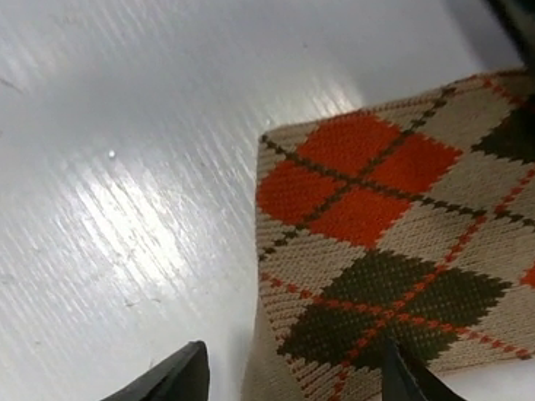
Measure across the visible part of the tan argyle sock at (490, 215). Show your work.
True span ≈ 7.9 cm
Edges: (455, 83), (528, 356)
Span in the image = √((528 − 455)² + (356 − 83)²) = 283 px
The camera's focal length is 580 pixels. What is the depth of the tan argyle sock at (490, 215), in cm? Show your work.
Depth = focal length × true span / span in the image = 580 × 7.9 / 283 = 16.2 cm
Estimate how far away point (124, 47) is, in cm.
16.5
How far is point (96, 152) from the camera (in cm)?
16.7
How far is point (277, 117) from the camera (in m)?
0.166
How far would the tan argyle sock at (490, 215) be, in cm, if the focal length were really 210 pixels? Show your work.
Depth = focal length × true span / span in the image = 210 × 7.9 / 283 = 5.9 cm
